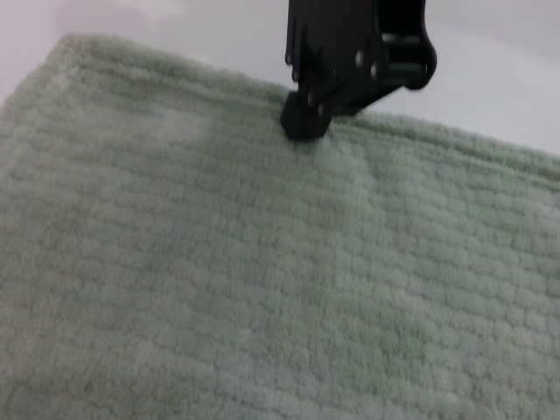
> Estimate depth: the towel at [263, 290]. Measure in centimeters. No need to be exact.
22 cm.
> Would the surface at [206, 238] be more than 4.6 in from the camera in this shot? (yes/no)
Yes.
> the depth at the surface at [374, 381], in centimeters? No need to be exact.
20 cm.
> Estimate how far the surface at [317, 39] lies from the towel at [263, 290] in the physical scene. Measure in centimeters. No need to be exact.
10 cm.
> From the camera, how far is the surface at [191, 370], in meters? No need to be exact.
0.20 m.
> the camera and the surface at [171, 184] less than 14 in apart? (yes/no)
Yes.
